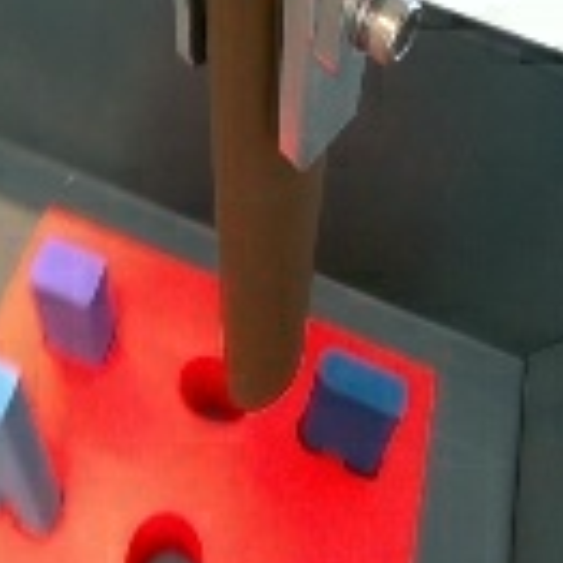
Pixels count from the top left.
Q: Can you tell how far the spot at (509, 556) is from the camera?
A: 0.385 m.
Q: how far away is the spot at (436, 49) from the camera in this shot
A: 0.349 m.
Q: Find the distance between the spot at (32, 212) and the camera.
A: 0.437 m.
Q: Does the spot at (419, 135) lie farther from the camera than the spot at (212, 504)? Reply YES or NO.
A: YES.
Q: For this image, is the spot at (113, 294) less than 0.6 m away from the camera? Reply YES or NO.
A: YES.
